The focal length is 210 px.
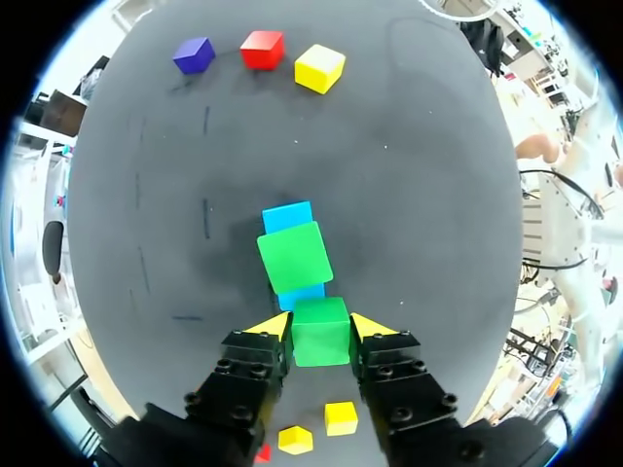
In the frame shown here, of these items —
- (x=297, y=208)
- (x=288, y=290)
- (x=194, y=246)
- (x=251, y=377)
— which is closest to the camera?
(x=251, y=377)

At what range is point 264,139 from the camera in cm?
14.7

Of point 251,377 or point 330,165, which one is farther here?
point 330,165

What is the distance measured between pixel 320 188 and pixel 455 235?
136 millimetres

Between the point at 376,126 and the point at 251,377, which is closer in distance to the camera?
the point at 251,377

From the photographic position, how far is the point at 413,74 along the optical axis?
0.505 ft

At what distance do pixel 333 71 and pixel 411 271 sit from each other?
0.592 feet

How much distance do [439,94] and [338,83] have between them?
119 mm

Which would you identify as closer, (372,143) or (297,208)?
(297,208)

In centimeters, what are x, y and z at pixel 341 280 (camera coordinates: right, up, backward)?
(1.6, -3.4, -16.0)

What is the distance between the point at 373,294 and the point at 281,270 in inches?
3.86

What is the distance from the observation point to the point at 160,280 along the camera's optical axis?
0.476 ft

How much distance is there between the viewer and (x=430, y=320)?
0.173 metres

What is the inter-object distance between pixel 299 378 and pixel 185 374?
13.2 cm

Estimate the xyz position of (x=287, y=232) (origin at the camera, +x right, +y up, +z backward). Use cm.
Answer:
(-1.5, 0.3, -9.5)

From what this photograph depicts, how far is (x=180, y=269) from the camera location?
0.482 ft

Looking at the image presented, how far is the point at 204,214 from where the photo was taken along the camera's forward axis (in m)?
0.147

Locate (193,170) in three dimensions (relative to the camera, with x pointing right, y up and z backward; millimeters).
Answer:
(-108, 57, -143)

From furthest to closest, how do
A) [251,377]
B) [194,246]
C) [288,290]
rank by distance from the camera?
[194,246]
[288,290]
[251,377]

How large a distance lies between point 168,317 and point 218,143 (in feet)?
0.555

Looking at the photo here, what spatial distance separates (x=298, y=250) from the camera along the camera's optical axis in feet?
0.313

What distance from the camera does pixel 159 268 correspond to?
144mm

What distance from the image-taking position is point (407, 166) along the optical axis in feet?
0.523
